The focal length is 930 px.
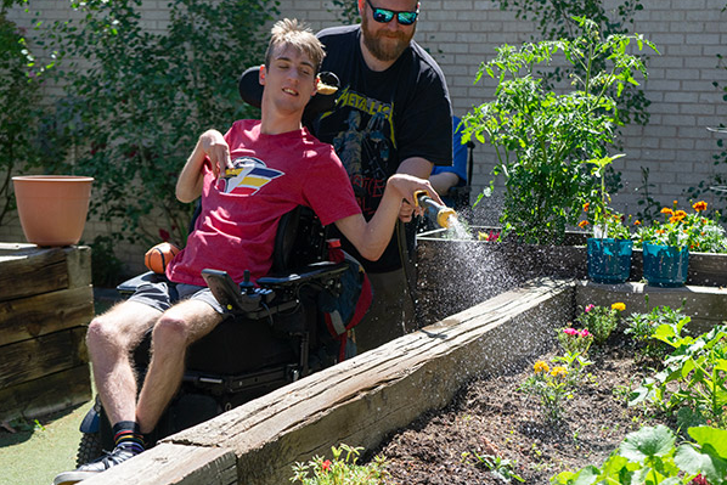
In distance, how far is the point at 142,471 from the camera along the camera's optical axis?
1678 mm

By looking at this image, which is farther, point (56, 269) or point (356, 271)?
point (56, 269)

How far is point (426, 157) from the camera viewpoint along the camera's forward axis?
3247mm

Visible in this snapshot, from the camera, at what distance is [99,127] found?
7.06 metres

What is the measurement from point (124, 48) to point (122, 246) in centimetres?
156

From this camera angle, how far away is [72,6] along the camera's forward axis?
674 centimetres

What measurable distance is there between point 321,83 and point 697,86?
3585 mm

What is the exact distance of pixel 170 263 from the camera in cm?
294

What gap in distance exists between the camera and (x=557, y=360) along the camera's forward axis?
310cm

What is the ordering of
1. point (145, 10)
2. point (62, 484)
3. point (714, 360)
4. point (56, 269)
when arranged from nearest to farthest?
point (62, 484) < point (714, 360) < point (56, 269) < point (145, 10)

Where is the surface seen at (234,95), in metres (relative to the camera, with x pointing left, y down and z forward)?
(0.90, -1.03, 6.53)

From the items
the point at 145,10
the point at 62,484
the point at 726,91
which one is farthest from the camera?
the point at 145,10

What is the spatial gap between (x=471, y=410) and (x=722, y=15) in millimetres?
4087

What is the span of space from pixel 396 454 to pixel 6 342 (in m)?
2.07

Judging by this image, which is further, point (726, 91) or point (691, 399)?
point (726, 91)

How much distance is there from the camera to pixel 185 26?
22.0 feet

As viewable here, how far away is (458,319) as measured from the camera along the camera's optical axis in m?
3.11

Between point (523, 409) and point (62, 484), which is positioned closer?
point (62, 484)

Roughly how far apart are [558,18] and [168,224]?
3.29 metres

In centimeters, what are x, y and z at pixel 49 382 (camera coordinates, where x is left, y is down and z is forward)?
(132, 59, 393)

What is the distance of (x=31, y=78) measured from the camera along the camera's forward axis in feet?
24.2

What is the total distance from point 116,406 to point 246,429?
0.59m

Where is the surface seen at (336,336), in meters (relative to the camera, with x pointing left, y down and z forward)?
(0.08, 0.29, 2.88)
